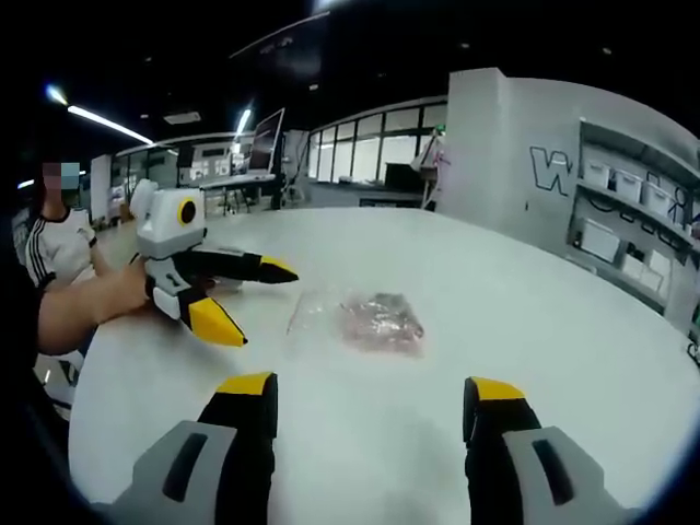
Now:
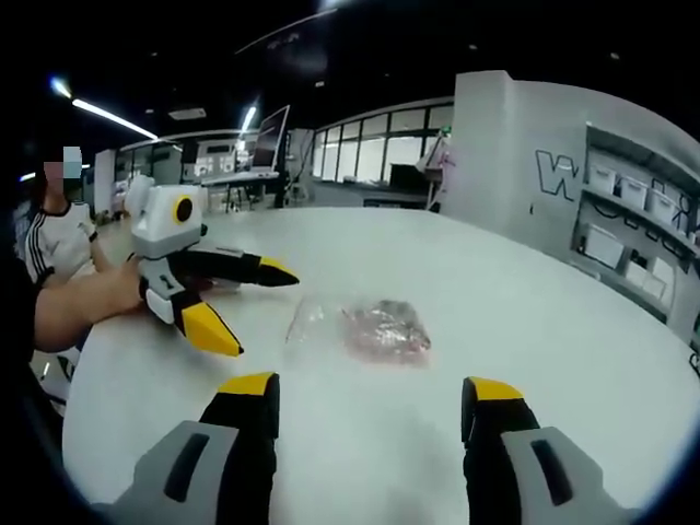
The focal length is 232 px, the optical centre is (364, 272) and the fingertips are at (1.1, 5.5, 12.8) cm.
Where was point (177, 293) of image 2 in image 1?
[183, 290]
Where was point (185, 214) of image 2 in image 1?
[189, 216]
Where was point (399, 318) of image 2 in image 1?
[393, 309]
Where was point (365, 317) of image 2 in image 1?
[362, 309]
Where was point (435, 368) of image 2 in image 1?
[430, 358]
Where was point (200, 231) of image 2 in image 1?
[203, 232]
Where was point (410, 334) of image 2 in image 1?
[404, 323]
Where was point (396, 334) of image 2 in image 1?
[391, 323]
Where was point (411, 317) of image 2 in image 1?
[405, 308]
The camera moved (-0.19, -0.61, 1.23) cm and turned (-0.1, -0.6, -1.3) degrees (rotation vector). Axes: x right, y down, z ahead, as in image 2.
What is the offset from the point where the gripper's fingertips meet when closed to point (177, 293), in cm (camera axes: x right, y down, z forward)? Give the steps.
Same point in image 1: (183, 290)
Lens distortion: too large to triangulate
Depth: about 13.5 cm
Right of the camera: about -14.3 cm
Down from the camera: about 1.6 cm
From the fingertips = (right, down, depth) - fingertips = (-14.3, 1.6, 13.5) - (1.1, 5.5, 12.8) = (-15.4, -3.9, 0.7) cm
Between the fingers? no
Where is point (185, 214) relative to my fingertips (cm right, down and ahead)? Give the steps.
Same point in image 1: (189, 216)
Lens distortion: too large to triangulate
Depth: about 17.0 cm
Right of the camera: about -17.3 cm
Down from the camera: about -5.6 cm
From the fingertips = (right, down, depth) - fingertips = (-17.3, -5.6, 17.0) - (1.1, 5.5, 12.8) = (-18.4, -11.1, 4.2) cm
Between the fingers? no
